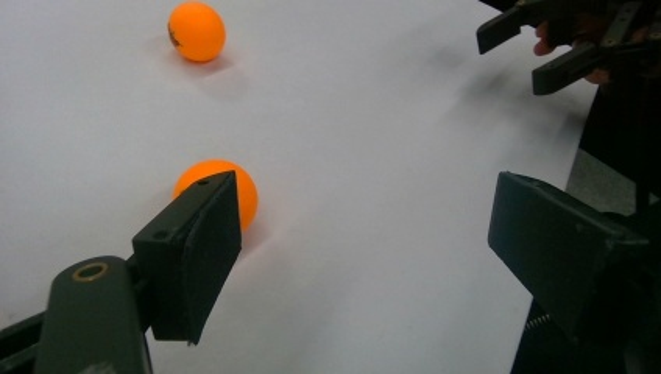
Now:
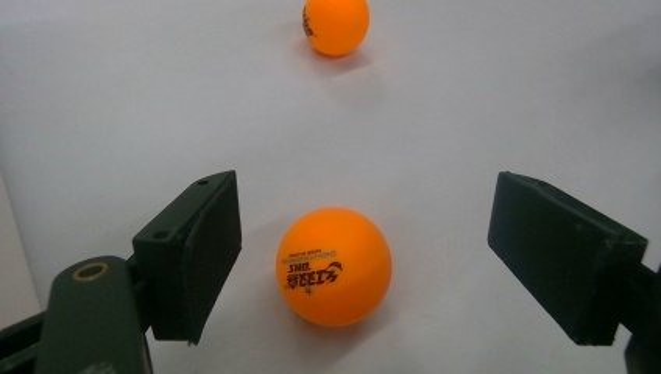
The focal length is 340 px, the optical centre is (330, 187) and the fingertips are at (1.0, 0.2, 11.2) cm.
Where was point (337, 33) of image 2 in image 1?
[200, 43]
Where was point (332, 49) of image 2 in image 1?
[199, 56]
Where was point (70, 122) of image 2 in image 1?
out of view
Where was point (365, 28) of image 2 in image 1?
[223, 38]
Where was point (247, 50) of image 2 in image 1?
[122, 62]
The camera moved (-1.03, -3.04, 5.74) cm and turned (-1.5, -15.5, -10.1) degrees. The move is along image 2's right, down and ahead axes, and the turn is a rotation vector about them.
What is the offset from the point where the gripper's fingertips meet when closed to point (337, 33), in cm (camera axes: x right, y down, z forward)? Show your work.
In image 1: (200, 43)
Lens distortion: small, but there's too little parallax to triangulate reliably
Depth ≈ 19.3 cm
Right of the camera = (x − centre x) × depth / focal length = (337 − 330) × 19.3 / 340 = 0.4 cm
Down from the camera = (y − centre y) × depth / focal length = (33 − 187) × 19.3 / 340 = -8.7 cm
From the fingertips = (right, down, depth) − fingertips = (0.4, -8.7, 19.3) − (1.0, 0.2, 11.2) = (-0.6, -8.9, 8.1) cm
Would closing now pinch that exact spot? no
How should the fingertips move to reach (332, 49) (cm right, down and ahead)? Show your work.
In image 1: (199, 56)
Lens distortion: small, but there's too little parallax to triangulate reliably
Depth ≈ 20.1 cm
Right of the camera = (x − centre x) × depth / focal length = (332 − 330) × 20.1 / 340 = 0.1 cm
Down from the camera = (y − centre y) × depth / focal length = (49 − 187) × 20.1 / 340 = -8.2 cm
From the fingertips = (right, down, depth) − fingertips = (0.1, -8.2, 20.1) − (1.0, 0.2, 11.2) = (-0.9, -8.4, 8.9) cm
Would closing now pinch that exact spot? no
